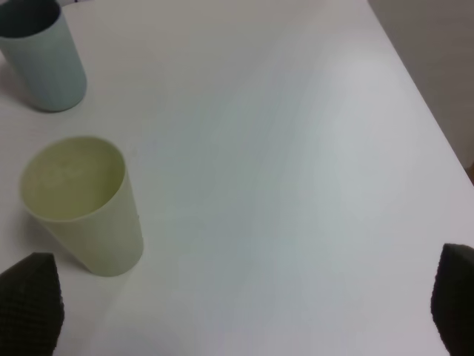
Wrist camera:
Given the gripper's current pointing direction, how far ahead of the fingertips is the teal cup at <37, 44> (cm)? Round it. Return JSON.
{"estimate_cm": 34}
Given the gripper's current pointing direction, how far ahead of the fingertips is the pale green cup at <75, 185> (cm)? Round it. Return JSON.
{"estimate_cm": 24}
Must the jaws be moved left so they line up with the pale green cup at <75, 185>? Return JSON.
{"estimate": true}
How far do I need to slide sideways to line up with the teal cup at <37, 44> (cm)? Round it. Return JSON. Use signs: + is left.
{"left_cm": 18}
